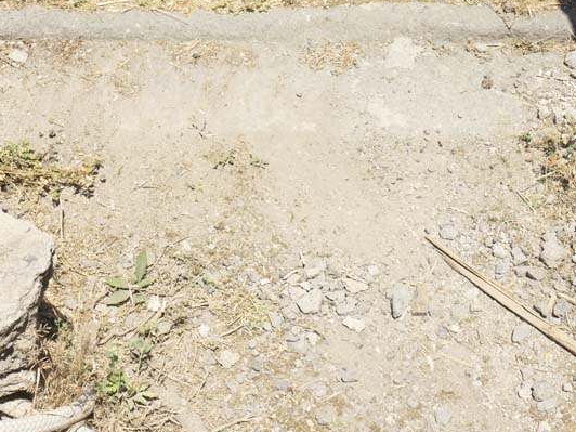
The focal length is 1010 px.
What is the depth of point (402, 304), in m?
3.69
